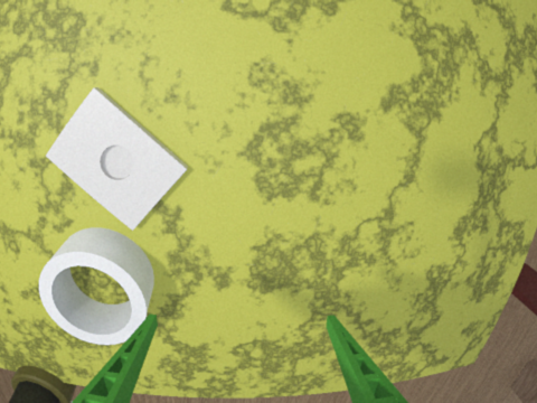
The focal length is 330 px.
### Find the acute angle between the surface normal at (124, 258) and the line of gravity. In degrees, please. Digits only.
90

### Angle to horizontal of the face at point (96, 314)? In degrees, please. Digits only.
90

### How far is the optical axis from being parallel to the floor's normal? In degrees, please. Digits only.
22

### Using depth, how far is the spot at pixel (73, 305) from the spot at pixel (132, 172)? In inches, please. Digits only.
6

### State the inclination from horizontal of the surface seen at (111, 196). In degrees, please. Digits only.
0

